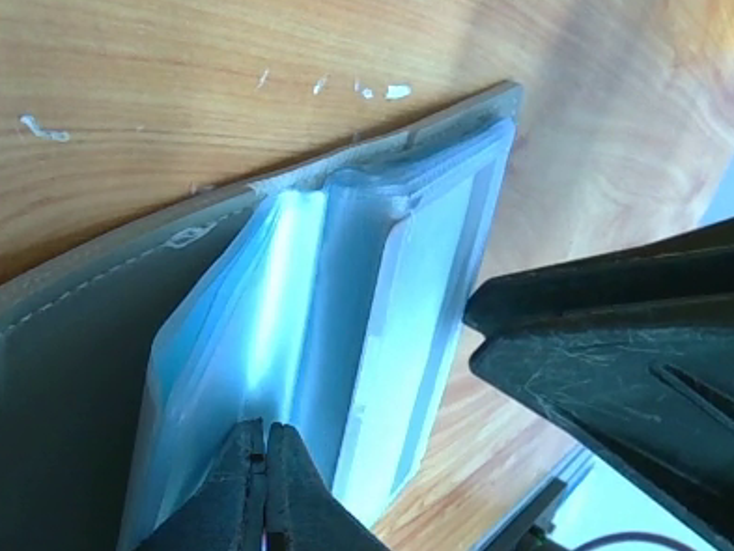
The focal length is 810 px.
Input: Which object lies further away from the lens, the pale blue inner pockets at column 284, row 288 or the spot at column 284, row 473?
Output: the pale blue inner pockets at column 284, row 288
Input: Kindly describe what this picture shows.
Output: An open holder with a dark grey cover and translucent, bluish plastic pockets lies on a wood-grain surface strewn with a few white flecks, with black gripper jaws close by.
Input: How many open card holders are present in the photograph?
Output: There is one open card holder in the photograph.
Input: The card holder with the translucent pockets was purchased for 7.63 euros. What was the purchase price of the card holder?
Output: The purchase price of the card holder was 7.63 euros.
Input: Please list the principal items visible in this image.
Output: Open card holder, black gripper jaws, wood-grain surface, small white scraps
